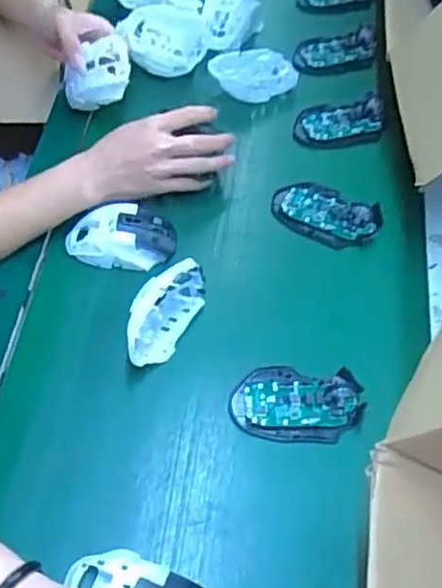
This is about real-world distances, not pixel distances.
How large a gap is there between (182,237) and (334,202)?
0.559 ft

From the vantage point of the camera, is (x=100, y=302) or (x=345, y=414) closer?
(x=345, y=414)

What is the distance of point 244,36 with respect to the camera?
916 mm

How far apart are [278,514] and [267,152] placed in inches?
17.15

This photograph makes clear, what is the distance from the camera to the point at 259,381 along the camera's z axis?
0.594m

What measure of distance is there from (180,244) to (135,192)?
0.076 m

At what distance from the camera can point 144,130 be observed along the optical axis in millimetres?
676

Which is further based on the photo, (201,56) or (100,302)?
(201,56)

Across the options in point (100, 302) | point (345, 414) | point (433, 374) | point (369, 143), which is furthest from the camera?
point (369, 143)

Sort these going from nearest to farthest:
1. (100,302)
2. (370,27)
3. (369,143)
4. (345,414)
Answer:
(345,414) < (100,302) < (369,143) < (370,27)

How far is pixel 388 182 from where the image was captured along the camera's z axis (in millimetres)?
727

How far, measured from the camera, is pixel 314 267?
27.09 inches

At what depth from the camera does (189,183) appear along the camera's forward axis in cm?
71.4

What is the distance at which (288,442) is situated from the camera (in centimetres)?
56.4

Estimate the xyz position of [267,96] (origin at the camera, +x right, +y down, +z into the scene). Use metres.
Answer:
(0.053, -0.243, 0.843)

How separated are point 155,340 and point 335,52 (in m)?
0.510

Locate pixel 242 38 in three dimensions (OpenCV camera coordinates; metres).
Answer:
(0.023, -0.338, 0.911)

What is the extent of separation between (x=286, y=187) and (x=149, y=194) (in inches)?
6.18

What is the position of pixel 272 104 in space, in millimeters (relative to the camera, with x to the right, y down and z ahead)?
(61, -233, 845)

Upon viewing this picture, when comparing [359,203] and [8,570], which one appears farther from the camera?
[359,203]

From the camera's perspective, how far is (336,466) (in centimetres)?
56.0

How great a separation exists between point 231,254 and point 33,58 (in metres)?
0.434

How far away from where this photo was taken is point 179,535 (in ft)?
1.665
